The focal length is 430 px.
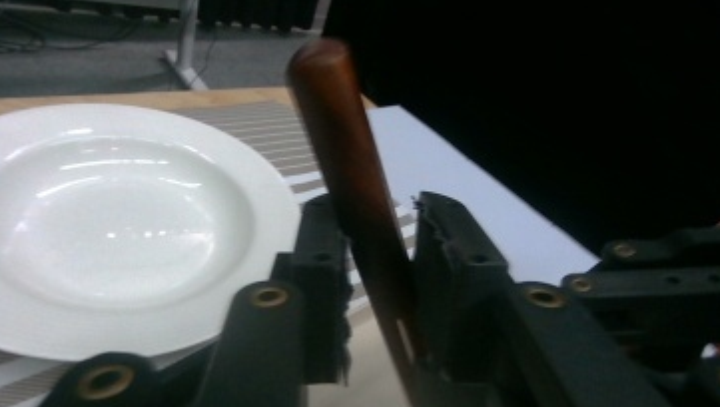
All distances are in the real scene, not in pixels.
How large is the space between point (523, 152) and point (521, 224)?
53.7 cm

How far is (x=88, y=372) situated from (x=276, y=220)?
0.235 metres

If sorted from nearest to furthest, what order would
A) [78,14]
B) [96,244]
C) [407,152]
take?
1. [96,244]
2. [407,152]
3. [78,14]

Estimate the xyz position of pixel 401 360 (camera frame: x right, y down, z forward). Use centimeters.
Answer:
(1.1, 4.2, 11.6)

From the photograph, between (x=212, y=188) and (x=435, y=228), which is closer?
(x=435, y=228)

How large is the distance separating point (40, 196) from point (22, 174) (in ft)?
0.054

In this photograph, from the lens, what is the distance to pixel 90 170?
0.288m

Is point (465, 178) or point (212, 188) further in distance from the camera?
point (465, 178)

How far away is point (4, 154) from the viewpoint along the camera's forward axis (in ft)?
0.829

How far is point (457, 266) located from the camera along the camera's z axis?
76 millimetres

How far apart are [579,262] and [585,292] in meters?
0.359

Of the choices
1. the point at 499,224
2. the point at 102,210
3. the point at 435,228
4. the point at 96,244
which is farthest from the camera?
the point at 499,224

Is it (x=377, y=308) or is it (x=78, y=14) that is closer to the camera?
(x=377, y=308)

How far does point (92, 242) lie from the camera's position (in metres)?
0.253

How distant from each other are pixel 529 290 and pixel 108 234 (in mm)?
263

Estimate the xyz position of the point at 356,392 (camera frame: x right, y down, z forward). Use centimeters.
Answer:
(-0.2, 10.8, 24.4)

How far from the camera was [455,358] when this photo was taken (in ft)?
0.309

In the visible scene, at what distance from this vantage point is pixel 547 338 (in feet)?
0.203

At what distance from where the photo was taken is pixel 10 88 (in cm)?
132.3

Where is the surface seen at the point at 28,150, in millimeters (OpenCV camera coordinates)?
(-209, -34, 264)

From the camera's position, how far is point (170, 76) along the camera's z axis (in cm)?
172.6

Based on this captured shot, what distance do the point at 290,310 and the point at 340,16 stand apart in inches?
58.46

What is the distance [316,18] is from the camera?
2.704 m
